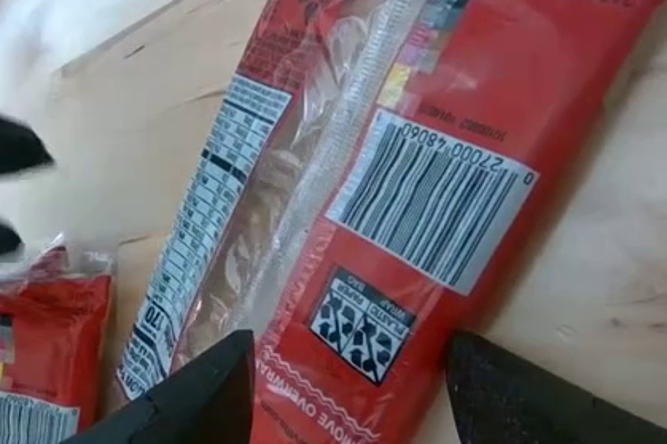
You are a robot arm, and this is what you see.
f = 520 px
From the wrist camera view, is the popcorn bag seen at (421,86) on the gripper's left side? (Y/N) N
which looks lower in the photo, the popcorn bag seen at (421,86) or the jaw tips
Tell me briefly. In the photo, the jaw tips appear lower than the popcorn bag seen at (421,86).
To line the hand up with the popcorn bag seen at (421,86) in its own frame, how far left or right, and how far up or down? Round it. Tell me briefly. Move 1 cm right and 5 cm up.
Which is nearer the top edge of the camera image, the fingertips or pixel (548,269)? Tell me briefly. Pixel (548,269) is nearer the top of the camera image than the fingertips.
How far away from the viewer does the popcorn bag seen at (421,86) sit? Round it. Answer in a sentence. Measured from the camera, the popcorn bag seen at (421,86) is 11 cm away.
